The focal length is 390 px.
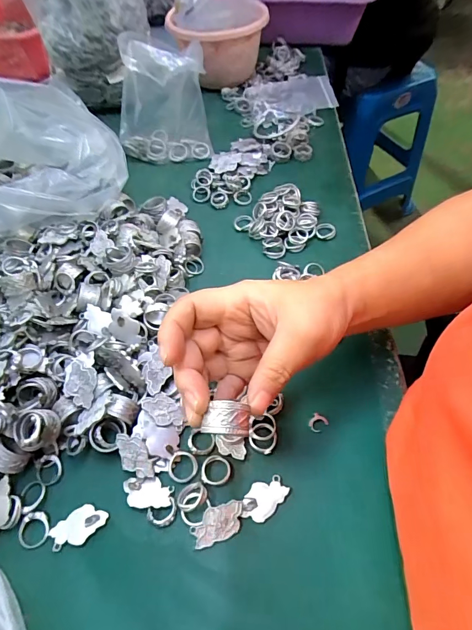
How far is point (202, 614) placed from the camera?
246 millimetres

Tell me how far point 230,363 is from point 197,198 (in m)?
0.287

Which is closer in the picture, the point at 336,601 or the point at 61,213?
the point at 336,601

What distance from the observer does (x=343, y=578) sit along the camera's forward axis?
25.5cm

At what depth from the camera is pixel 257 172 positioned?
0.493 m

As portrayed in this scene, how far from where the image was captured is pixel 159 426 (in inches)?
11.93

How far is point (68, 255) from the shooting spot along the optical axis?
0.379 meters

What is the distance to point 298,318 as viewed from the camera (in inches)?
9.08

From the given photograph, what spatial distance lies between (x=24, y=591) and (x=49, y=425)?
0.347 feet

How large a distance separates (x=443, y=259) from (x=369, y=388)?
11.8 centimetres

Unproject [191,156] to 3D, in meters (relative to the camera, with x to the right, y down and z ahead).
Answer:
(-0.060, -0.213, 0.523)

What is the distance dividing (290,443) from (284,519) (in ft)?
0.175

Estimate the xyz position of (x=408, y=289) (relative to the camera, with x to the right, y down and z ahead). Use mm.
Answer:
(127, -18, 286)

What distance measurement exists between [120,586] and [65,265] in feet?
0.869

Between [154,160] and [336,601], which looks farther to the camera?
[154,160]

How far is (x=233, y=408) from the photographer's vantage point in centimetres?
21.0

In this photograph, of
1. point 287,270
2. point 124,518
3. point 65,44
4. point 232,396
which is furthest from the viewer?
point 65,44

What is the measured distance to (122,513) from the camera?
28.1 cm

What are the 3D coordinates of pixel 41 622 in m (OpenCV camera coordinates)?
(-0.124, 0.195, 0.248)

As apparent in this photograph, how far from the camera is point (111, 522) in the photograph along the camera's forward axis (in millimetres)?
278

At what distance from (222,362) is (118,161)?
0.954 ft

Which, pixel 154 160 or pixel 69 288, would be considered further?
pixel 154 160

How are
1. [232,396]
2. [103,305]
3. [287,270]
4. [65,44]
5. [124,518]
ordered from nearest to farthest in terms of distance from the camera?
1. [232,396]
2. [124,518]
3. [103,305]
4. [287,270]
5. [65,44]
